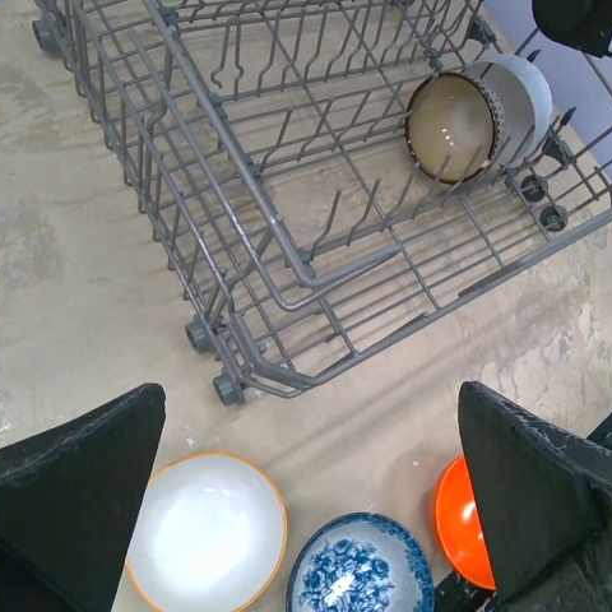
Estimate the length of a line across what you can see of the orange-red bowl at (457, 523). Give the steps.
True span ≈ 8.9 cm
Opposite edges: (445, 471), (471, 581)
Span in pixels = √((471 - 445)² + (581 - 471)²) = 113 px
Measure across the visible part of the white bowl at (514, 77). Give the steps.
True span ≈ 10.7 cm
Opposite edges: (498, 55), (532, 150)
Span in pixels = √((532 - 498)² + (150 - 55)²) = 101 px
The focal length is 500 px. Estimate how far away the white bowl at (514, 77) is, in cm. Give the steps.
Depth = focal length · true span / span in pixels = 500 · 10.7 / 101 = 53.0 cm
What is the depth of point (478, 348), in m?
0.551
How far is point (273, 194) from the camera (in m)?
0.518
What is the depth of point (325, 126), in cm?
57.0
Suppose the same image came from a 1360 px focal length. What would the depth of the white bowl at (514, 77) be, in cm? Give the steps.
Depth = focal length · true span / span in pixels = 1360 · 10.7 / 101 = 144.1 cm
